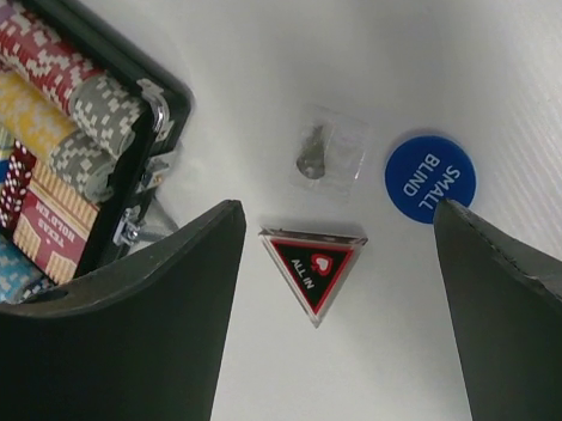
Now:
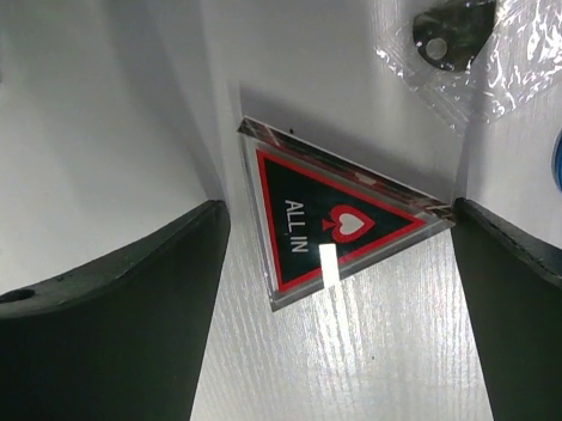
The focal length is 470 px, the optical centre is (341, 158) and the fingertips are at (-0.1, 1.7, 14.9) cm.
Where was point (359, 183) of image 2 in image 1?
[325, 241]
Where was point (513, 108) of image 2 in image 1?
[355, 182]
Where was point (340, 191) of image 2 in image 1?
[312, 248]
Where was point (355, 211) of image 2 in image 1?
[320, 255]
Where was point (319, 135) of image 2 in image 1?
[295, 225]
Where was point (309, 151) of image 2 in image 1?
[297, 234]
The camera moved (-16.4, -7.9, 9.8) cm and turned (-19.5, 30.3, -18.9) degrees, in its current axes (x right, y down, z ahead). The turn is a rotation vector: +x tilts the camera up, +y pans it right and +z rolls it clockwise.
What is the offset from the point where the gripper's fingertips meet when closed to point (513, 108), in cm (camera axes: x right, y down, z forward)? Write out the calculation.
Match in image 1: (355, 182)
Lens distortion: small
With the camera's turn undone = (355, 182) rotated by (19.5, -30.3, 18.9) degrees = (101, -35)
Disparity in x = 101 - 513 = -412 px
Pixels from centre = 101 - 341 = -240 px
Depth = (focal length × move right - pixels from centre × move ahead) / disparity = (470 × (-16.4) - (-240) × 9.8) / (-412) = (-7708 - (-2352)) / (-412) = -5356 / (-412) = 13.0 cm
Right of the camera = (x - centre x) × depth / focal length = (513 - 341) × 13.0 / 470 = 4.8 cm
Down from the camera = (y - centre y) × depth / focal length = (108 - 158) × 13.0 / 470 = -1.4 cm
From the fingertips = (right, down, depth) - fingertips = (4.8, -1.4, 13.0) - (-0.1, 1.7, 14.9) = (4.9, -3.1, -1.9) cm
Between the fingers? no
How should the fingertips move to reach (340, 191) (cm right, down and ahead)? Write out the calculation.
Match in image 1: (312, 248)
Lens distortion: small
With the camera's turn undone = (312, 248) rotated by (19.5, -30.3, 18.9) degrees = (22, 21)
Disparity in x = 22 - 340 = -318 px
Pixels from centre = 22 - 341 = -319 px
Depth = (focal length × move right - pixels from centre × move ahead) / disparity = (470 × (-16.4) - (-319) × 9.8) / (-318) = (-7708 - (-3126.2)) / (-318) = -4581.8 / (-318) = 14.4 cm
Right of the camera = (x - centre x) × depth / focal length = (340 - 341) × 14.4 / 470 = 0.0 cm
Down from the camera = (y - centre y) × depth / focal length = (191 - 158) × 14.4 / 470 = 1.0 cm
From the fingertips = (right, down, depth) - fingertips = (0.0, 1.0, 14.4) - (-0.1, 1.7, 14.9) = (0.1, -0.7, -0.5) cm
Between the fingers? yes
